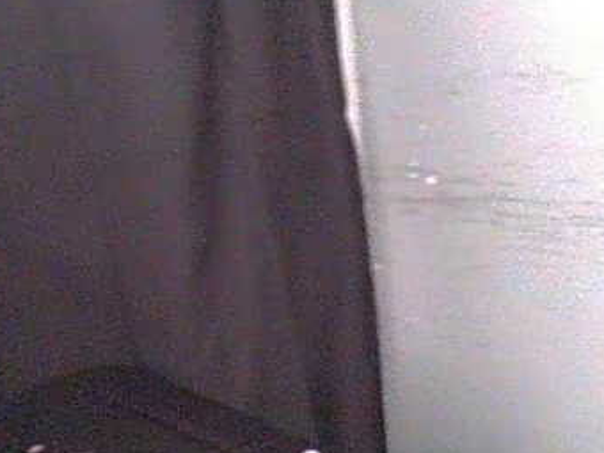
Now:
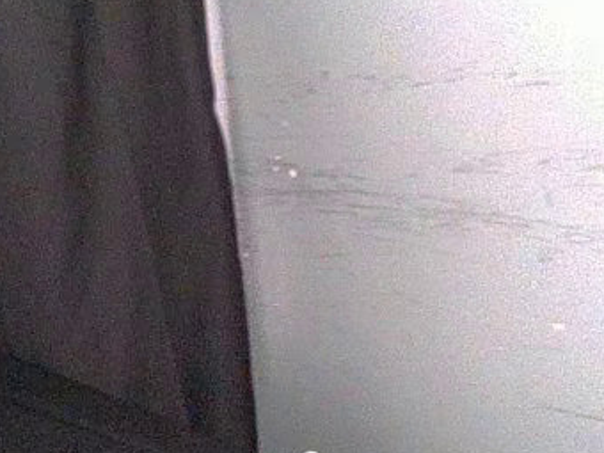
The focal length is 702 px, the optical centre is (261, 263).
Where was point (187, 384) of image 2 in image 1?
[314, 399]
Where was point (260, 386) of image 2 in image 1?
[389, 403]
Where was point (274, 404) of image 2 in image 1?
[405, 422]
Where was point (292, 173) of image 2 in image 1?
[429, 180]
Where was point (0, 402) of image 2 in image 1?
[134, 414]
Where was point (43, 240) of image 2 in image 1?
[172, 250]
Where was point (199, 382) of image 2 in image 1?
[327, 397]
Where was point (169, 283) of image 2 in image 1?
[297, 294]
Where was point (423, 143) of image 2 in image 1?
[582, 144]
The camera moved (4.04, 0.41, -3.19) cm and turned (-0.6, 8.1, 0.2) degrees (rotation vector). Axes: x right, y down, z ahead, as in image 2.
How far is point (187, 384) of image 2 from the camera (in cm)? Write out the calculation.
Same point in image 1: (314, 399)
Lens distortion: small
Corrected for the turn = (314, 399) rotated by (0.6, -8.1, -0.2) degrees = (215, 391)
Parallax in x = 215 − 187 = 28 px
Pixels from centre = 215 − 261 = -46 px
Depth = (focal length × move right − pixels from centre × move ahead) / parallax = (702 × 4.04 − (-46) × (-3.19)) / 28 = (2836.08 − 146.74) / 28 = 2689.34 / 28 = 96.0 cm
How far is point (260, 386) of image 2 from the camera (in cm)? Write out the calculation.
Same point in image 1: (389, 403)
Lens distortion: small
Corrected for the turn = (389, 403) rotated by (0.6, -8.1, -0.2) degrees = (289, 393)
Parallax in x = 289 − 260 = 29 px
Pixels from centre = 289 − 261 = 28 px
Depth = (focal length × move right − pixels from centre × move ahead) / parallax = (702 × 4.04 − 28 × (-3.19)) / 29 = (2836.08 − (-89.32)) / 29 = 2925.4 / 29 = 100.9 cm
